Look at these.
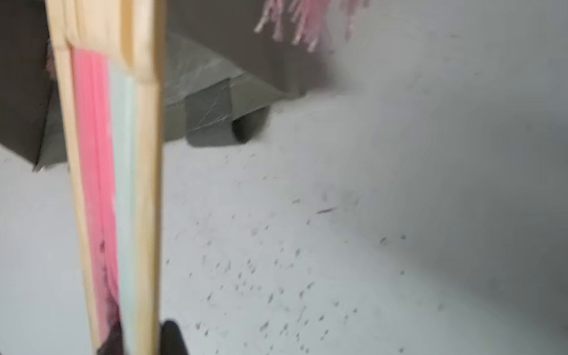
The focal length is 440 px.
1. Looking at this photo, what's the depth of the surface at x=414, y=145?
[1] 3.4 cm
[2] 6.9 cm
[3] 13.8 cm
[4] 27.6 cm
4
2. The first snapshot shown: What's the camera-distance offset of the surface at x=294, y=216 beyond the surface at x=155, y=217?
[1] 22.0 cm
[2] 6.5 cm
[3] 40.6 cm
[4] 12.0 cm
1
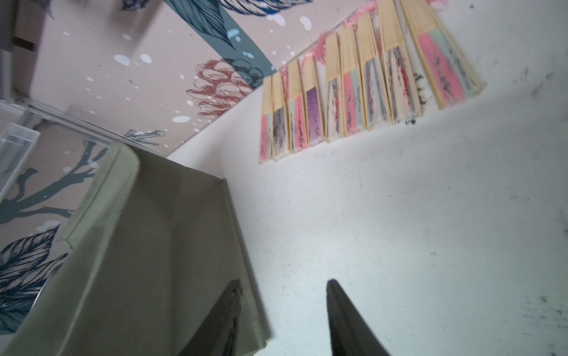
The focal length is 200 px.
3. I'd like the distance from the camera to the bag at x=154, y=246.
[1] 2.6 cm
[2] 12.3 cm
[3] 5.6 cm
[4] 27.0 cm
4
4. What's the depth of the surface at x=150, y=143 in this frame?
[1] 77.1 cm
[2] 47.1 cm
1
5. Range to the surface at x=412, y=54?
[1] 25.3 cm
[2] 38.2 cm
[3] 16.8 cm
1
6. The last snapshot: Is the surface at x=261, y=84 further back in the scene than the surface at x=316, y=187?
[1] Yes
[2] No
1
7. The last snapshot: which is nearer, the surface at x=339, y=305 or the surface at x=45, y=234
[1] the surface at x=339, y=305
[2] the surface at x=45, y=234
1
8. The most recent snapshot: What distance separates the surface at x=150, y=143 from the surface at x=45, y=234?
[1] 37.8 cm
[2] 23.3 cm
1
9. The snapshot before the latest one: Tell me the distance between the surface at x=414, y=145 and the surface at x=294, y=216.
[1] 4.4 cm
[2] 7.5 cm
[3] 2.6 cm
2
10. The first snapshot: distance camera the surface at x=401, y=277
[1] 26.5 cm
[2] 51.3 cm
1
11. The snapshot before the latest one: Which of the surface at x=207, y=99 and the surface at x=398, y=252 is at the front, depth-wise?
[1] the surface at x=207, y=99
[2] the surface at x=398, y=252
2
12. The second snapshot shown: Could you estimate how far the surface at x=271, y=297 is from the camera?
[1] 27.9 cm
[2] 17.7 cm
1
